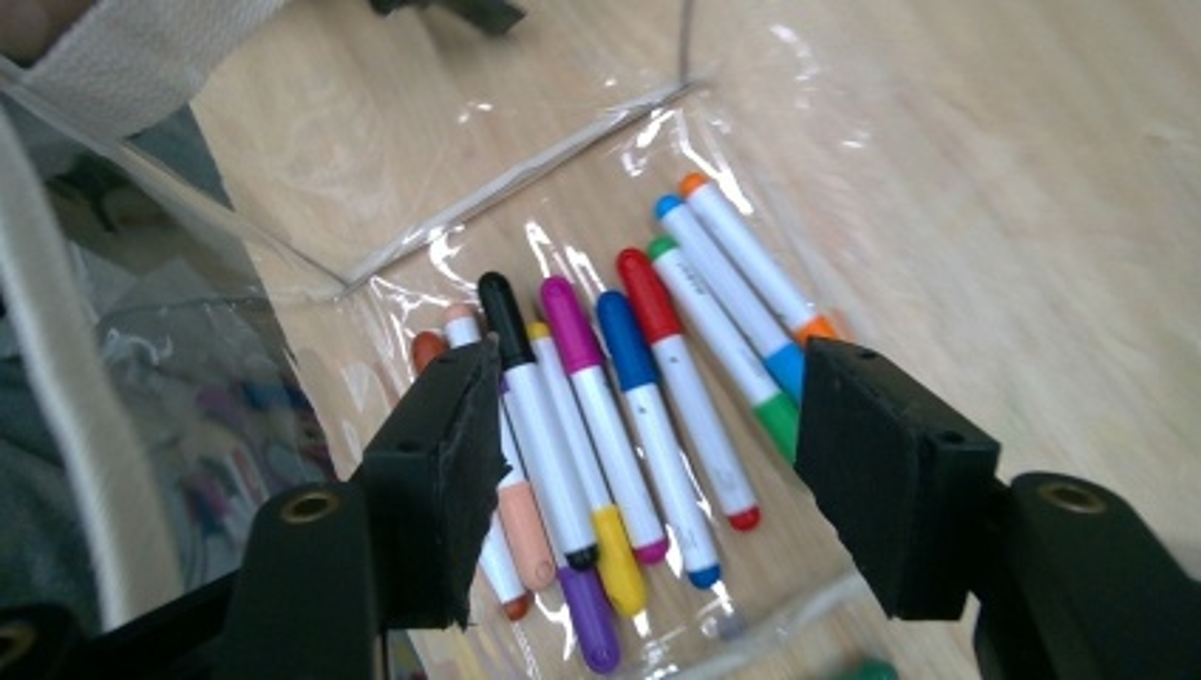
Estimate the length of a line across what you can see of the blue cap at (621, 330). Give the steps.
True size ~ 4.4 cm
Endpoints: (608, 291), (640, 382)
Size in pixels = sqrt((640 - 608)**2 + (382 - 291)**2) = 96 px
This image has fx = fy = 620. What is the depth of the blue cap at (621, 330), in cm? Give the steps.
Depth = focal length * true size / size in pixels = 620 * 4.4 / 96 = 28.4 cm
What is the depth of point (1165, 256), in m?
0.278
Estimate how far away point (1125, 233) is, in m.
0.281
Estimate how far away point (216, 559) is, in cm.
28.7
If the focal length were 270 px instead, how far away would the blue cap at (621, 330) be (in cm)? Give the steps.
Depth = focal length * true size / size in pixels = 270 * 4.4 / 96 = 12.4 cm
